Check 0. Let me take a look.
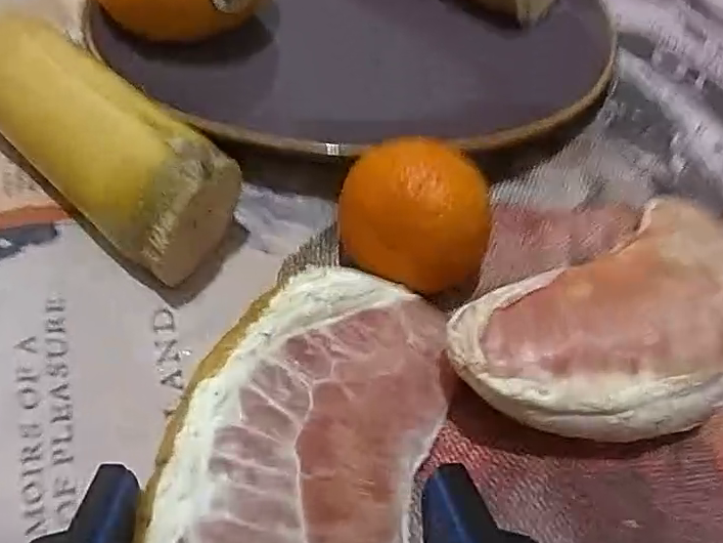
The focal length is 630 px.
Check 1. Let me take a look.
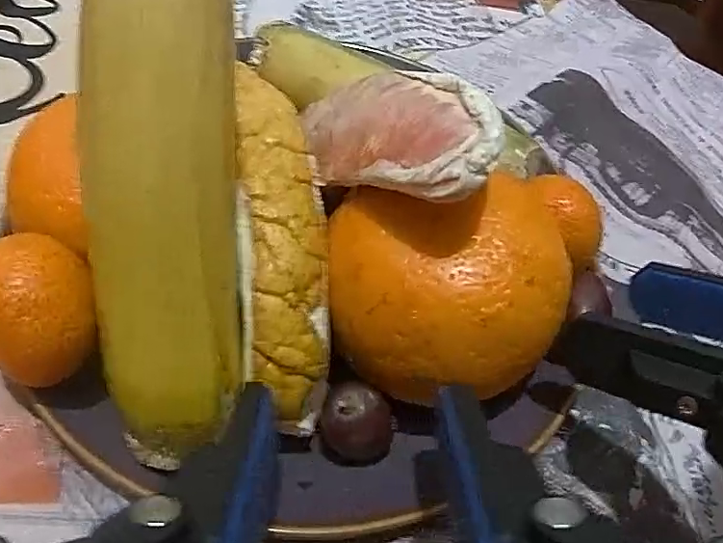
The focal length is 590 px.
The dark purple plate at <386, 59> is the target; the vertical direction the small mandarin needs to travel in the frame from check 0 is up.
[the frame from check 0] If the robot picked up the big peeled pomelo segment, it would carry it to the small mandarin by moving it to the right in the frame.
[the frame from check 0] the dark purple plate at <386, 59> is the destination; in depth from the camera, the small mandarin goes farther
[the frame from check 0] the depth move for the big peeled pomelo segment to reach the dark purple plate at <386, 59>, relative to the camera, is farther
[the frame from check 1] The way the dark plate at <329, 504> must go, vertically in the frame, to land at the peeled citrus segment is up.
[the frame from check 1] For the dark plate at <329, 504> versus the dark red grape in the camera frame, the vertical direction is down.
